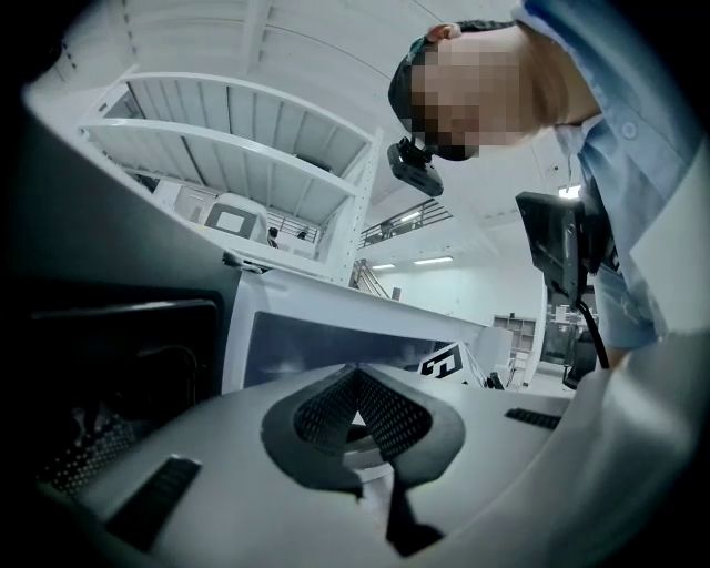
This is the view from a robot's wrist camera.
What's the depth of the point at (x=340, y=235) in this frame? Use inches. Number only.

31.7

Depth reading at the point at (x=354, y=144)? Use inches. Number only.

34.5

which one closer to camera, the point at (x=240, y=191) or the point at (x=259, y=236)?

point at (x=259, y=236)

